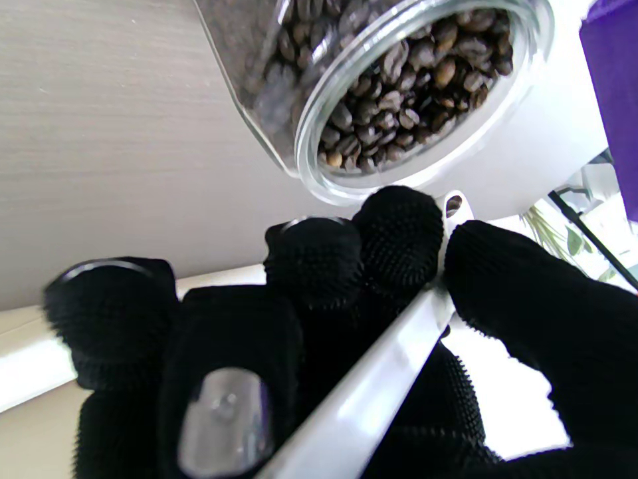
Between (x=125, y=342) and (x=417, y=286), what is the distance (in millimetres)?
62

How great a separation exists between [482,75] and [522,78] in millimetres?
16

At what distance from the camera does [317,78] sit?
0.348ft

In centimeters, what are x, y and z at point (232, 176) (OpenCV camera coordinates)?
(-7.7, -5.6, 32.1)

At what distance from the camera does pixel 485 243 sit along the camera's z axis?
8.3 cm

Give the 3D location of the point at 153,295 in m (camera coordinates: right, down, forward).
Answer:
(-0.032, 0.011, 0.069)

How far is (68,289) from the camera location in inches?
2.58

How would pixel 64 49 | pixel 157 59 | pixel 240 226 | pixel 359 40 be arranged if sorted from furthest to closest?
pixel 240 226
pixel 157 59
pixel 64 49
pixel 359 40

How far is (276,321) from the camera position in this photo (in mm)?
63

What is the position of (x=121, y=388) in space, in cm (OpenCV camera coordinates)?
(-3.9, 3.0, 7.0)

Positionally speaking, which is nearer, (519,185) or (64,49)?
(64,49)

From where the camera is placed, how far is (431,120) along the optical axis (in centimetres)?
15.6

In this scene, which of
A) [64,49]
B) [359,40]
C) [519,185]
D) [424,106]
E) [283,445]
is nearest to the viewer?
[283,445]

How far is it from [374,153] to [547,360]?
0.110 meters

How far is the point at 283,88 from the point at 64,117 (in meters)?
0.175

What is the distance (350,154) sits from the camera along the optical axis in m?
0.146

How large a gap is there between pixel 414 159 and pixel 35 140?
226 mm

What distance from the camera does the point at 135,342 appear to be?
0.219 feet

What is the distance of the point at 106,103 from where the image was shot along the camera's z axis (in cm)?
21.7

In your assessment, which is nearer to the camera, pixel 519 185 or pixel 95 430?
pixel 95 430

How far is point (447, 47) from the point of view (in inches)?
4.67

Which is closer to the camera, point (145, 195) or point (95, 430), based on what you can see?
point (95, 430)

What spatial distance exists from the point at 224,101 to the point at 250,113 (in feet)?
0.473
